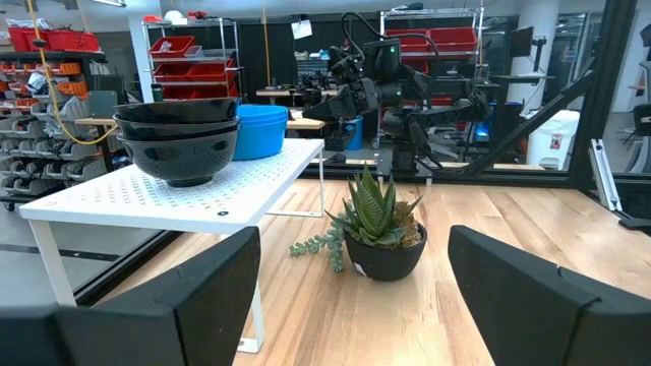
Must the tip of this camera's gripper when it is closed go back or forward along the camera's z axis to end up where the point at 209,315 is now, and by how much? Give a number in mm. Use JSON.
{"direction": "back", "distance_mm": 40}

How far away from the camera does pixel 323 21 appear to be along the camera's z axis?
4.421 m

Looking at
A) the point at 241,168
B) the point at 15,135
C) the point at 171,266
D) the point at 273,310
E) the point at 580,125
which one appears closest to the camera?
the point at 273,310

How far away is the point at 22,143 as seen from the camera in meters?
2.625

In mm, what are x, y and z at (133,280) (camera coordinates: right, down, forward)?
(-268, 129, 449)

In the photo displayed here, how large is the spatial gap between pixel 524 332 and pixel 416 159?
2.363 feet

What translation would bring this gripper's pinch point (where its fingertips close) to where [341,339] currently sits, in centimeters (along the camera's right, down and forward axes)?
(0.3, 13.4, 21.9)

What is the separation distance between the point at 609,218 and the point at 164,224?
704 mm

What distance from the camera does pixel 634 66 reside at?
12.083 ft

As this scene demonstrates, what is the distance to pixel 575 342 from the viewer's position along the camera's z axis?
0.060 m

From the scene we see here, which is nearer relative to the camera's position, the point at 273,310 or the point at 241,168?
the point at 273,310

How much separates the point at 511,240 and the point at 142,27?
5452 mm

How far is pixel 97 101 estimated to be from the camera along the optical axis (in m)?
2.409

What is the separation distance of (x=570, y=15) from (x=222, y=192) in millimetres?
4983

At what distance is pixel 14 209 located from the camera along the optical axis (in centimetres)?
307.6

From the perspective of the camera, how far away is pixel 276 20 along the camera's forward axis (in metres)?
4.457

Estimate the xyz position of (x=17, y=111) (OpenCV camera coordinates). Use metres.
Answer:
(-2.399, -0.581, 2.519)

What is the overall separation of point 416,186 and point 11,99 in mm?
3257

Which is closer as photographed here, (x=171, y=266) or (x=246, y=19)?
(x=171, y=266)

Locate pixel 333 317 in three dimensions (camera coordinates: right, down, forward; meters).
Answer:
(0.005, 0.143, 0.357)

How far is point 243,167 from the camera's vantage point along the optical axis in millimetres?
413

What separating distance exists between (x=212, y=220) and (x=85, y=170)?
3.136 meters

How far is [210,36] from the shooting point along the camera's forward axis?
4.528 m

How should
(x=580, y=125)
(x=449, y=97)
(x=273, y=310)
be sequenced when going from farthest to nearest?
(x=449, y=97) > (x=580, y=125) > (x=273, y=310)

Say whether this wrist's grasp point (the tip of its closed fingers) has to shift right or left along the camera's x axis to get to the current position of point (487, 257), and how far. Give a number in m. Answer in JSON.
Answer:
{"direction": "right", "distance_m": 0.031}

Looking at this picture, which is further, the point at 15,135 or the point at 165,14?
the point at 165,14

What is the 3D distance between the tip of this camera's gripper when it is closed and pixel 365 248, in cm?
28.1
